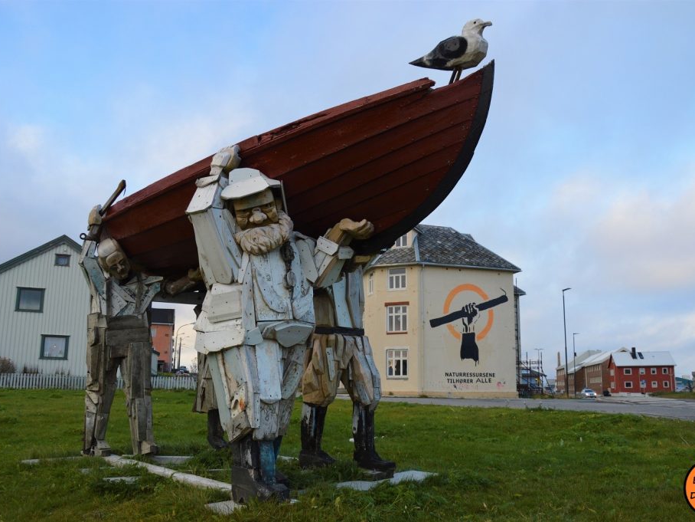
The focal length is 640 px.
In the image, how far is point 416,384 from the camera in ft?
110

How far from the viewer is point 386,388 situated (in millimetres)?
34350

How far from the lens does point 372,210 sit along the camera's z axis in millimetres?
6403

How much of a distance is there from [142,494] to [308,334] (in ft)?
7.86

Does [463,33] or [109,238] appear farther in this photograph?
[109,238]

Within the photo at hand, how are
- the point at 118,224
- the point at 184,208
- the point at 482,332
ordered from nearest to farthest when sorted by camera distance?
the point at 184,208 < the point at 118,224 < the point at 482,332

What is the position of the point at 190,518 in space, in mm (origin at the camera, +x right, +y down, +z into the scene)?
(-1306, 2145, 5330)

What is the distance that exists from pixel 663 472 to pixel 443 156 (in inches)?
187

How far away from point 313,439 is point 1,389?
21.5m

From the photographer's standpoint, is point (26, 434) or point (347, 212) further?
point (26, 434)

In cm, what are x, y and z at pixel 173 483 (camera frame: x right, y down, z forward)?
(-180, 229, 660)

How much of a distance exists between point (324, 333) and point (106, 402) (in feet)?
11.8

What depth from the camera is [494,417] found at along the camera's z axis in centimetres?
1423

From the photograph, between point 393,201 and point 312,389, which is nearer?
point 393,201

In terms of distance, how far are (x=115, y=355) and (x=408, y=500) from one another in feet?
16.6

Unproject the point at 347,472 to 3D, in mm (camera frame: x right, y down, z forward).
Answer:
(5, 2278, 6868)

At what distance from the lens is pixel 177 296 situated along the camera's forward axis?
31.0 ft

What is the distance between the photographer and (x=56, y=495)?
6.68m

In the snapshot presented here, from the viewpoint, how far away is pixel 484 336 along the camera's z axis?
114 ft

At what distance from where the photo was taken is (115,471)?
7.55m

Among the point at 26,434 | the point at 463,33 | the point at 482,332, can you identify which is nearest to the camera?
the point at 463,33

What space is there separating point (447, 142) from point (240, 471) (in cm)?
348

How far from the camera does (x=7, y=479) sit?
24.1 ft
